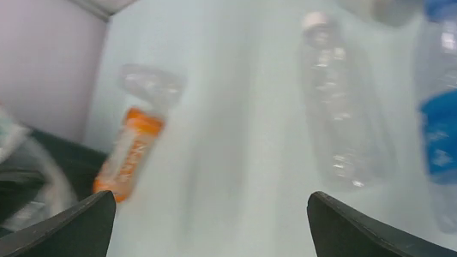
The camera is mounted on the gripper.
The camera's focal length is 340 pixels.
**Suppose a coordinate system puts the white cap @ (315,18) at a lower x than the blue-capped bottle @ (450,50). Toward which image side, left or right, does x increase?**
right

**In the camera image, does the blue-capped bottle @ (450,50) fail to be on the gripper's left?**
yes

